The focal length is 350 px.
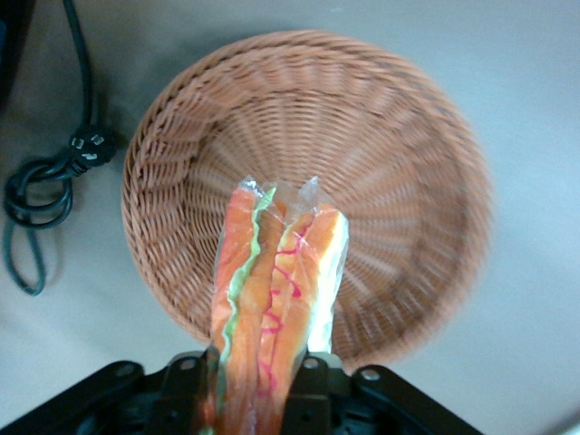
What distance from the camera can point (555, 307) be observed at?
1.103ft

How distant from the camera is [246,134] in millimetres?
295

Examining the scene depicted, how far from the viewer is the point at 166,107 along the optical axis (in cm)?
25.6

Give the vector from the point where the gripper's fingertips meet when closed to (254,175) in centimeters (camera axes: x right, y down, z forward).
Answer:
(-2.1, -9.3, 14.0)

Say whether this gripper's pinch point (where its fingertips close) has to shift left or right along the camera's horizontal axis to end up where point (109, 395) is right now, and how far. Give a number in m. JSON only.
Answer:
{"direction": "left", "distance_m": 0.040}

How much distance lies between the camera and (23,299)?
413 millimetres

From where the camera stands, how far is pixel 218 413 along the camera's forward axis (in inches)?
4.21

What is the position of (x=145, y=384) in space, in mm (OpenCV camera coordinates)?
(-45, 50, 108)

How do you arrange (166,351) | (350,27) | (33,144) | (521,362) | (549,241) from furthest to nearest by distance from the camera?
(166,351) → (521,362) → (33,144) → (549,241) → (350,27)

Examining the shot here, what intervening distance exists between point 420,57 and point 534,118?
0.339ft

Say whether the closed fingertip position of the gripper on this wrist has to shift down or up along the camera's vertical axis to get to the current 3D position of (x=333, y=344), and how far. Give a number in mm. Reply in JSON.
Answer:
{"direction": "down", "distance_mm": 66}

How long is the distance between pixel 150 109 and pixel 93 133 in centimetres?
8.0

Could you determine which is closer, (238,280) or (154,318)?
(238,280)

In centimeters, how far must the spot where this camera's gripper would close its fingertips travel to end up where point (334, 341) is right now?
19.4

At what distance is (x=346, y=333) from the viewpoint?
33.8 centimetres

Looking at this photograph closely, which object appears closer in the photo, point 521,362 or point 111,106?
point 111,106

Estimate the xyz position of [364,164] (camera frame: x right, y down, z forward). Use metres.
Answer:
(0.060, -0.048, 0.291)

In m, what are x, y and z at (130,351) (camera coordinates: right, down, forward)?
(-0.196, 0.156, 0.424)

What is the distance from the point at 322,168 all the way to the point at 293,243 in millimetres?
161

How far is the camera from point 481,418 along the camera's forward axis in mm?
398

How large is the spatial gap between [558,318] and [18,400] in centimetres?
66.7

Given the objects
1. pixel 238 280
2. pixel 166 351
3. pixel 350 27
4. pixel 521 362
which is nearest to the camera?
pixel 238 280

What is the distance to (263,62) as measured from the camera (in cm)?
24.2

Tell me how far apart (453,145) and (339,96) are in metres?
0.093

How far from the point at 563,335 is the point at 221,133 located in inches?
15.01

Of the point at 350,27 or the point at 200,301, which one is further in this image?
the point at 200,301

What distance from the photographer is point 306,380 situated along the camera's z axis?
107 millimetres
